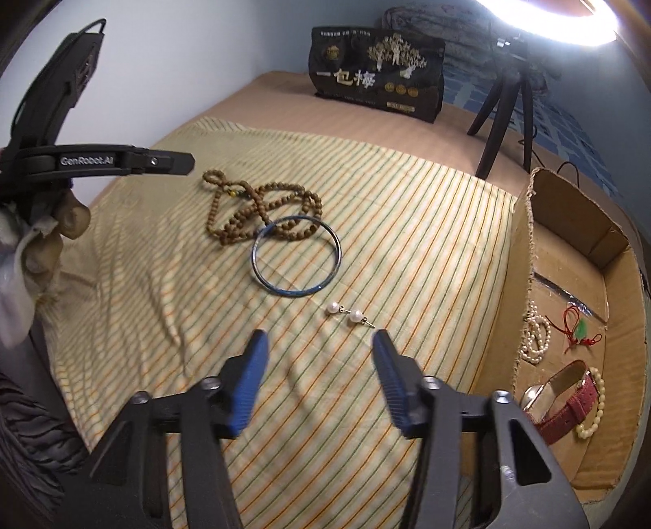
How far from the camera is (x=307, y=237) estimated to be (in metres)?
0.21

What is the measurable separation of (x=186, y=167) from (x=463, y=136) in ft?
1.24

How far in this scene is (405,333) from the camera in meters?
0.16

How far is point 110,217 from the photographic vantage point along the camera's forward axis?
26.8cm

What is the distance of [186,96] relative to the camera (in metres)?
0.38

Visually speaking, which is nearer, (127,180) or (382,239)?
(382,239)

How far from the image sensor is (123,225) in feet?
0.82

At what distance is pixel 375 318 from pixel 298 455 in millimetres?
105

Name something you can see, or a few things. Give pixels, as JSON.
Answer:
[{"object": "cardboard box", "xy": [570, 228]}]

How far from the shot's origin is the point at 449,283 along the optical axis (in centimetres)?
17.2

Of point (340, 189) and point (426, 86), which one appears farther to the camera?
point (426, 86)

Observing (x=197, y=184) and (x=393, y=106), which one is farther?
(x=393, y=106)

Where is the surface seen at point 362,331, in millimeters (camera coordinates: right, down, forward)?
(28, 40, 162)

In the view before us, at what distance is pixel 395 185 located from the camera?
9.24 inches

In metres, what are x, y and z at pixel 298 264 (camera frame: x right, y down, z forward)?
(-0.017, -0.005, 0.194)

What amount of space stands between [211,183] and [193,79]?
35.5 cm

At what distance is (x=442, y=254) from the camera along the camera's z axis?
0.615 feet

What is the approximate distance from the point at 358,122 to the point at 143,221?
324 millimetres
